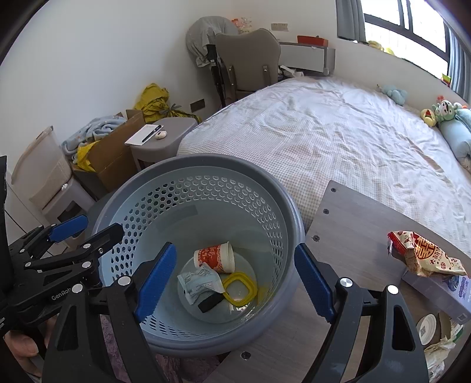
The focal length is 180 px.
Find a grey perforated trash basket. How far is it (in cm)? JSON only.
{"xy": [206, 165], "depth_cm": 27.2}
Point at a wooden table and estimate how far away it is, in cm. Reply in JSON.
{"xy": [362, 224], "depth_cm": 18.8}
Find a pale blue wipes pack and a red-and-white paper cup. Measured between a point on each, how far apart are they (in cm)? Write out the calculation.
Pale blue wipes pack: at (200, 284), depth: about 34.0 cm
Red-and-white paper cup: at (214, 257), depth: about 36.4 cm
Offset in the image plane: about 6.2 cm
Depth offset = 36.4 - 34.0 = 2.4 cm
Straight-line distance = sqrt(offset in the image plane^2 + depth offset^2) = sqrt(6.2^2 + 2.4^2) = 6.6 cm
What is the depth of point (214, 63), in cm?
110.8
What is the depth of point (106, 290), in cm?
5.9
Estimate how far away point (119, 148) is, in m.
0.784
